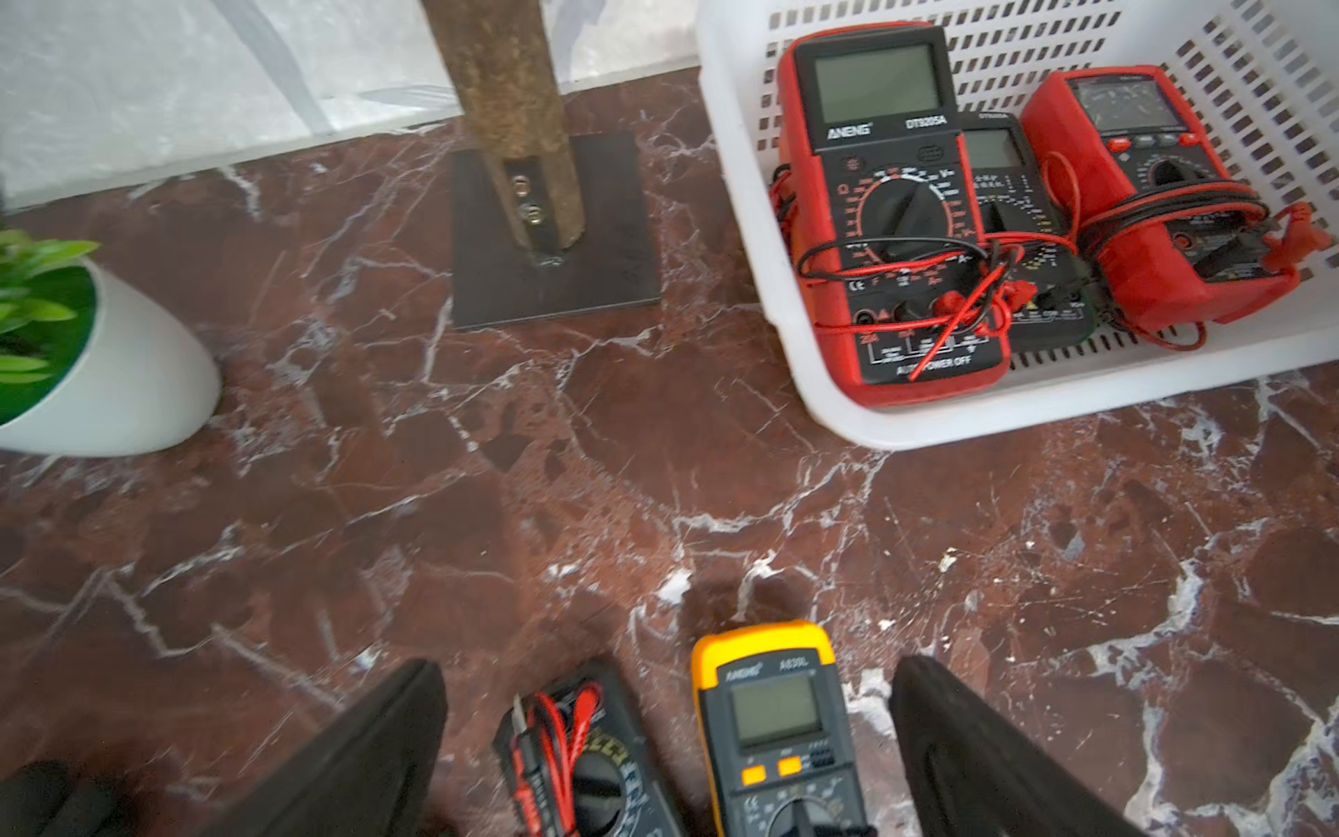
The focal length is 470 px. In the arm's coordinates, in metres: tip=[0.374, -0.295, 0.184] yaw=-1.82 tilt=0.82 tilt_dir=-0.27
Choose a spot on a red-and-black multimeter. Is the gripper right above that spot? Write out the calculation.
Red-and-black multimeter: at (1183, 268)
Spot straight below the gripper: (661, 631)
Offset right in the image ≈ 0.283 m
Offset up in the image ≈ 0.171 m
Image right, in the arm's axes = (cos(yaw), sin(yaw)) = (cos(-1.82), sin(-1.82)) = (-0.247, -0.969)
Image up, in the arm's axes = (-sin(yaw), cos(yaw)) = (0.969, -0.247)
Move = offset right * image right + offset up * image up = 0.283 * (-0.247, -0.969) + 0.171 * (0.969, -0.247) = (0.096, -0.316) m
Goal = tip + move = (0.374, -0.295) + (0.096, -0.316) = (0.470, -0.611) m
Distance to move = sqrt(0.096^2 + (-0.316)^2) = 0.330 m
Lined up (within 0.02 m)? 0.330 >= 0.02, so no
